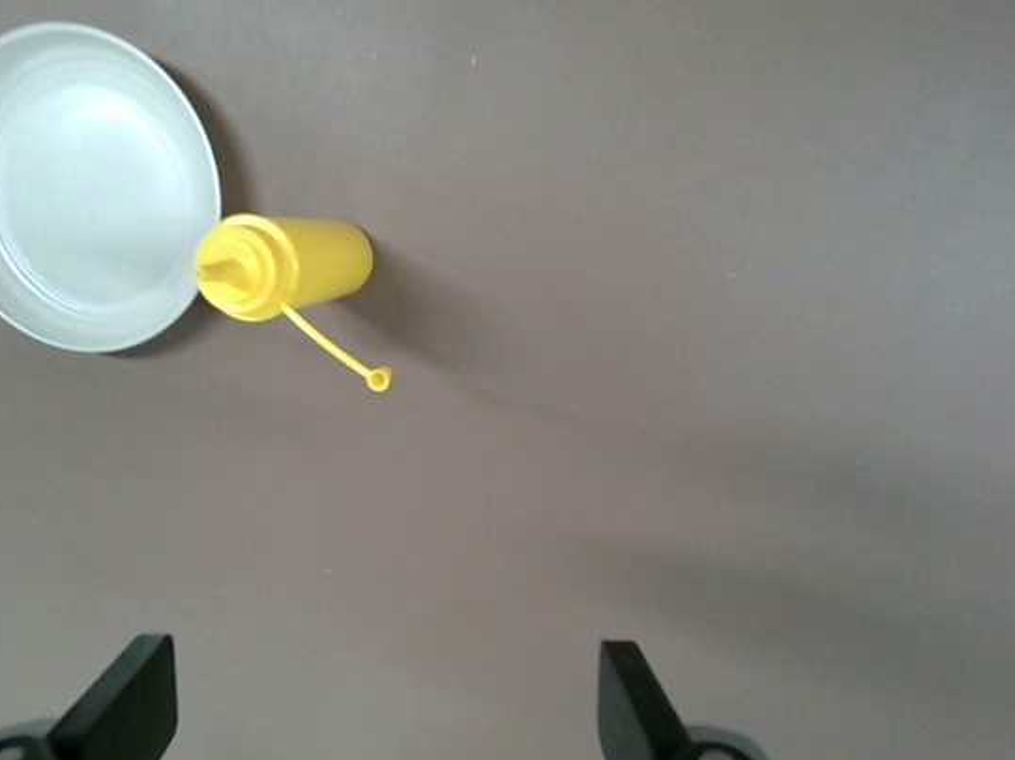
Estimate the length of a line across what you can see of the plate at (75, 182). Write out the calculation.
Real size ≈ 19.8 cm
Edge pixels: (28, 331), (118, 38)
Size in pixels = √((118 − 28)² + (331 − 38)²) = 307 px
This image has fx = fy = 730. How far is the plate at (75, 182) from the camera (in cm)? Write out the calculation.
Distance = focal length × real size / size in pixels = 730 × 19.8 / 307 = 47.1 cm
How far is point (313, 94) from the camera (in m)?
0.435
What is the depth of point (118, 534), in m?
0.535
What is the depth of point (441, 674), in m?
0.516
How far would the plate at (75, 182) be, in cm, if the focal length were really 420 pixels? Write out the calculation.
Distance = focal length × real size / size in pixels = 420 × 19.8 / 307 = 27.1 cm
